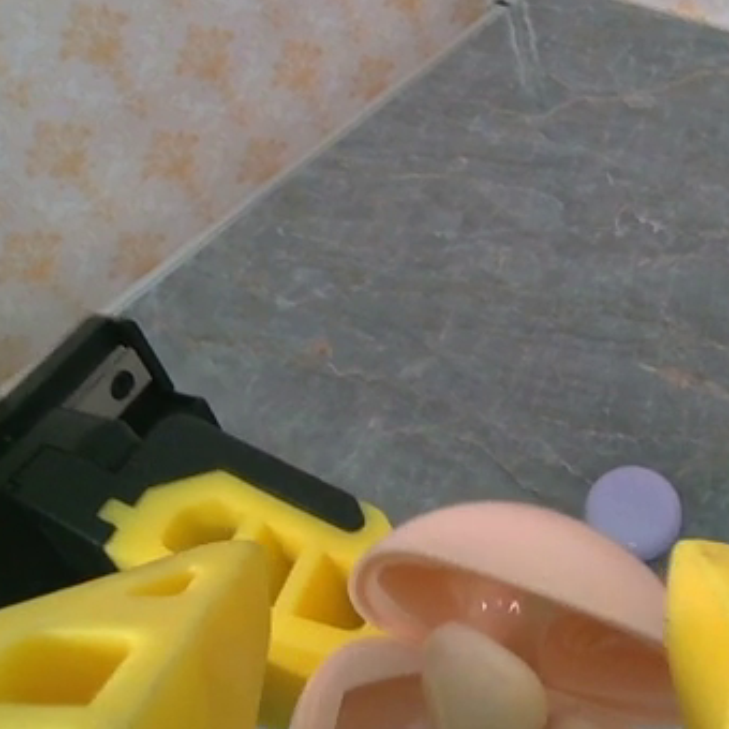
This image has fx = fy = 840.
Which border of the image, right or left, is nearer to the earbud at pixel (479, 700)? right
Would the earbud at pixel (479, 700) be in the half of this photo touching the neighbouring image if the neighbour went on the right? yes
